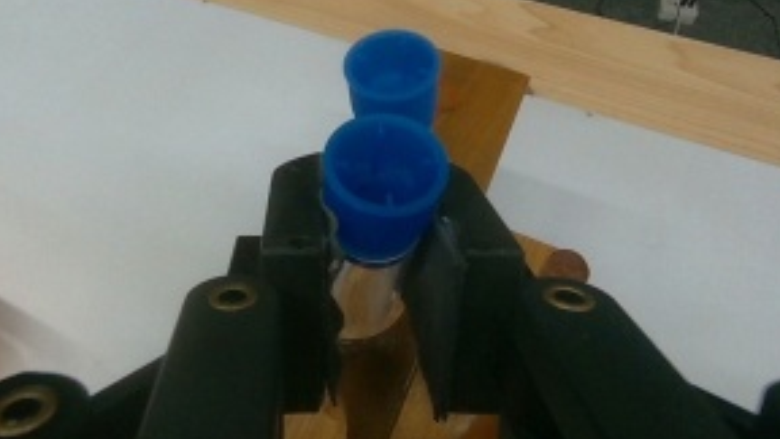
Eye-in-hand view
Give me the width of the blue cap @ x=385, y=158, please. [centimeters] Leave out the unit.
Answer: 1.7
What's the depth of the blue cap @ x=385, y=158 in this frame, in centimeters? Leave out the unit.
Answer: 8.7
